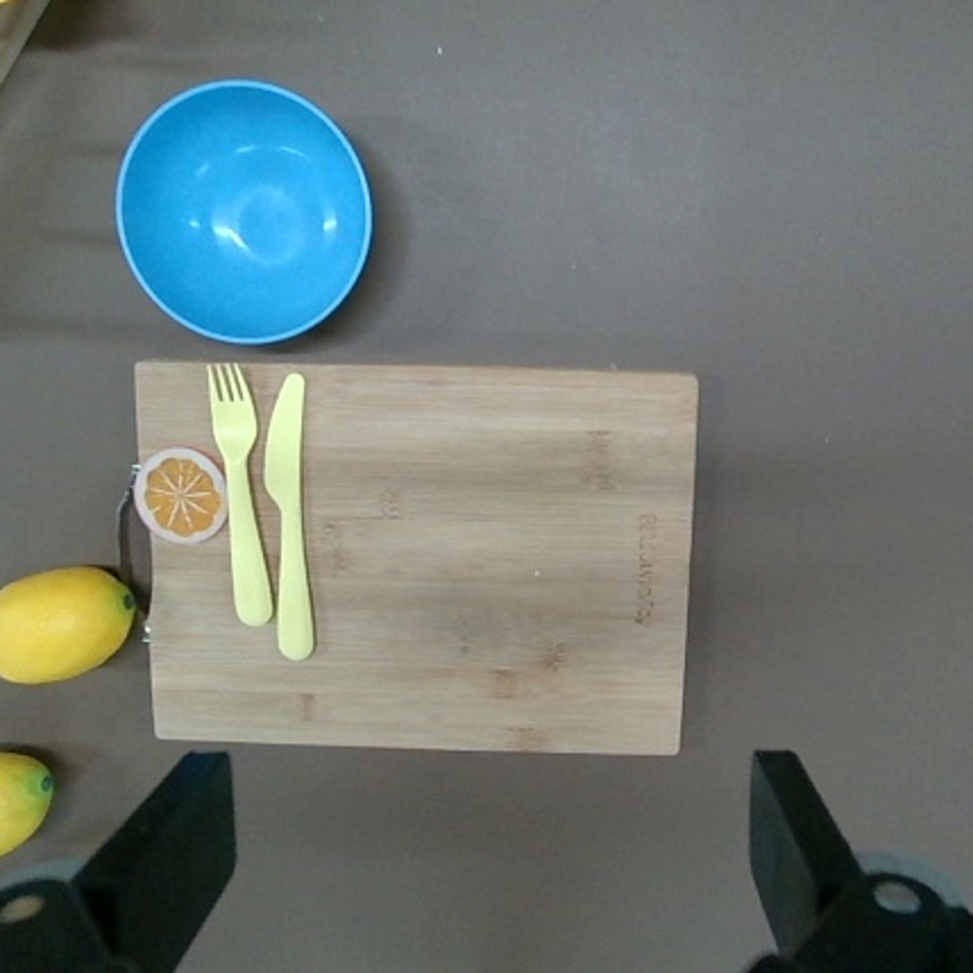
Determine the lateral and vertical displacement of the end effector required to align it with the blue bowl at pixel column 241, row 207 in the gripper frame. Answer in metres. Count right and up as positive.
-0.165, 0.163
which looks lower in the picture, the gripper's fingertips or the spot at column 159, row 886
the spot at column 159, row 886
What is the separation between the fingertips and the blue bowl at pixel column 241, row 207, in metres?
0.418
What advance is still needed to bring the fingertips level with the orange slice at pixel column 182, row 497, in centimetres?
35.5
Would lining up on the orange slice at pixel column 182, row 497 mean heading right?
no
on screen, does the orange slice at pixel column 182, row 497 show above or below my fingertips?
above
